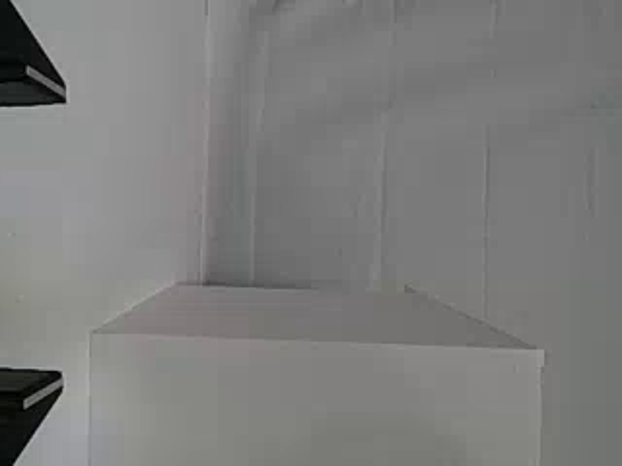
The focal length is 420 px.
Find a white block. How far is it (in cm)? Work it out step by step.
Location: (263, 377)
Edge pixels: (92, 376), (539, 376)
Size in the image = 539 - 92 = 447 px
Physical size: about 39.8 cm
Distance from the camera = focal length * physical size / size in the image = 420 * 39.8 / 447 = 37.4 cm
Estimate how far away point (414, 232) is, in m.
0.94
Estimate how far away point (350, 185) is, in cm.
94.7
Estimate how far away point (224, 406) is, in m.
0.38
